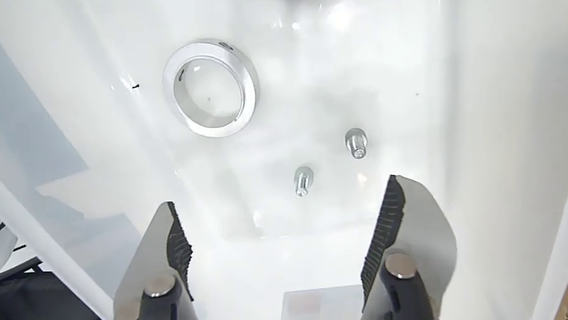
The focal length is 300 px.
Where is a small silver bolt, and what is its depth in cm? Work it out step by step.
Location: (356, 140)
Edges: (356, 128), (356, 158)
Size in pixels = 158 - 128 = 30 px
Actual size ≈ 1.8 cm
Depth = focal length * actual size / size in pixels = 300 * 1.8 / 30 = 18.0 cm
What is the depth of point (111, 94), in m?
0.17
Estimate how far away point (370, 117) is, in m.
0.17
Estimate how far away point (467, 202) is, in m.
0.20
